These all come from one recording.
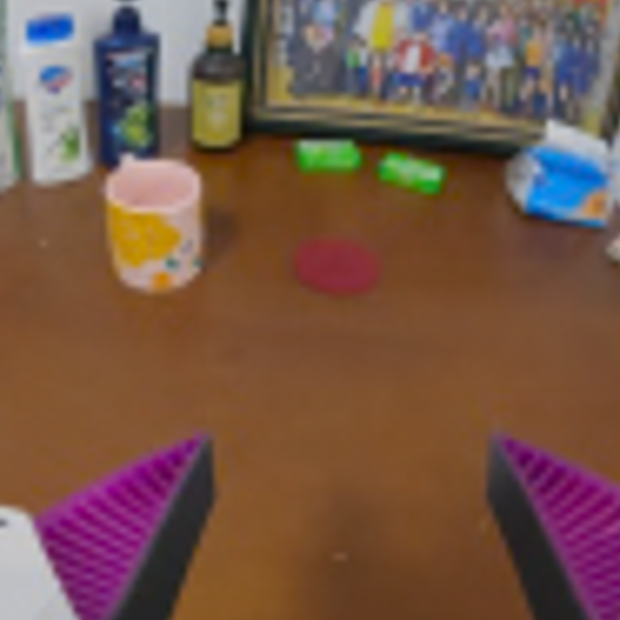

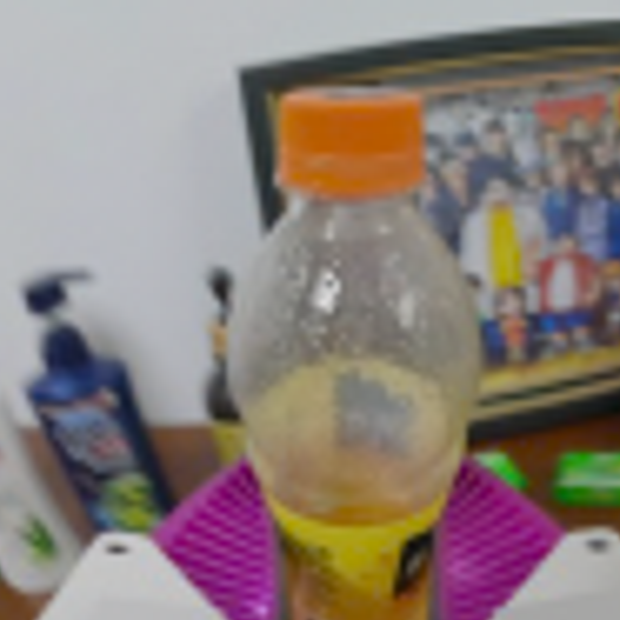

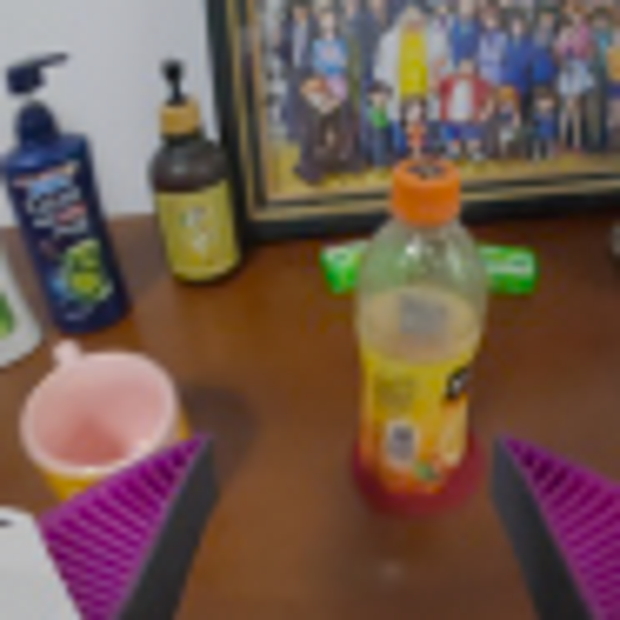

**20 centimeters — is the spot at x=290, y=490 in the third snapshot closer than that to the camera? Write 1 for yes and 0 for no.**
0

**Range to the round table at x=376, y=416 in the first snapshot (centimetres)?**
About 47.8 centimeters

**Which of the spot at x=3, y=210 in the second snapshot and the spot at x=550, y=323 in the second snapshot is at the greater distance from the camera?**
The spot at x=3, y=210 in the second snapshot

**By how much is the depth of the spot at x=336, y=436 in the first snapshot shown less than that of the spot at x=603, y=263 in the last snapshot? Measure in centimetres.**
7.6 centimeters

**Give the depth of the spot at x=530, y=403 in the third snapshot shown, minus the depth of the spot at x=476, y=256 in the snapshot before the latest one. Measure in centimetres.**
-6.5 centimeters

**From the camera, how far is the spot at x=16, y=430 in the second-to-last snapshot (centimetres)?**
About 38.5 centimeters

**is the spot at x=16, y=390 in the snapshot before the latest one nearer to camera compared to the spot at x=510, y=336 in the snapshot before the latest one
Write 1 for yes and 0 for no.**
0

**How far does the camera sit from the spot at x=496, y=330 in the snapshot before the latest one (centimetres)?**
About 48.9 centimeters

